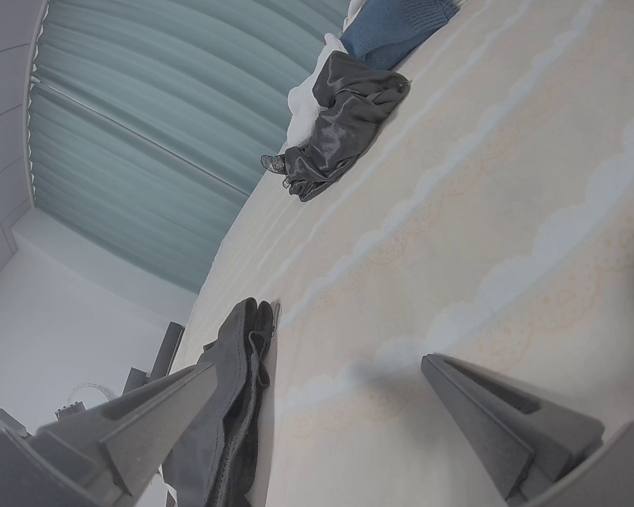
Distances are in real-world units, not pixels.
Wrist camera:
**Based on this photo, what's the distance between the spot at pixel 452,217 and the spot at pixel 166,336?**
2815 millimeters

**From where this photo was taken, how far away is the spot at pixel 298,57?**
1107 millimeters

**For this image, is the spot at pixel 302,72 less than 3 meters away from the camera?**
yes

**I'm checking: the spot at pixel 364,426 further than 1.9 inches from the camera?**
yes

